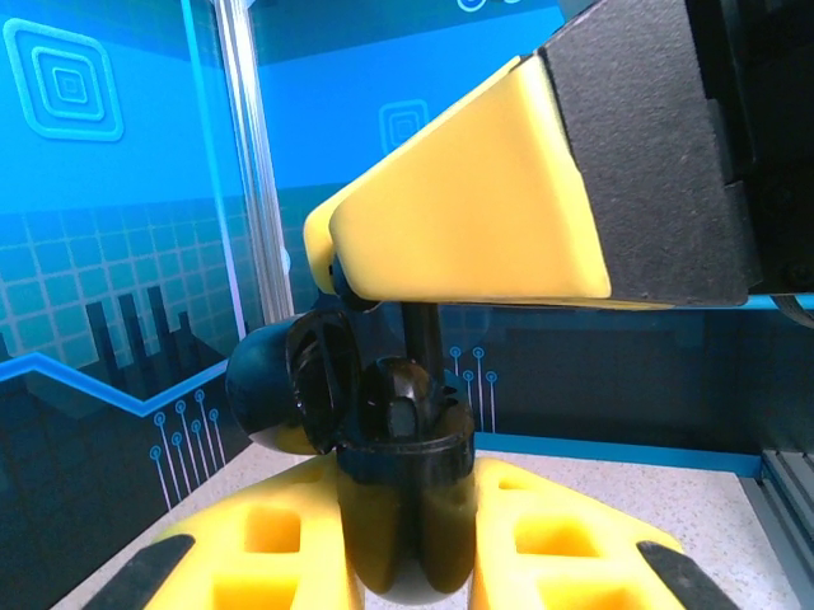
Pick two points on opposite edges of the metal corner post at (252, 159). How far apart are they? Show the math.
Physical size ≈ 5.0 cm
Edges: (239, 162), (270, 157)
Apparent size = √((270 - 239)² + (162 - 157)²) = 31 px
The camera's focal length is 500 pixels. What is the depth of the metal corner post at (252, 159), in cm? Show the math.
Depth = focal length · physical size / apparent size = 500 · 5.0 / 31 = 80.6 cm
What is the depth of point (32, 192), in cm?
50.5
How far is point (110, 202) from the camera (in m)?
0.586
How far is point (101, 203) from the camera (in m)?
0.574
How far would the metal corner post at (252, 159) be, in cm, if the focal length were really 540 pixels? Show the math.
Depth = focal length · physical size / apparent size = 540 · 5.0 / 31 = 87.1 cm
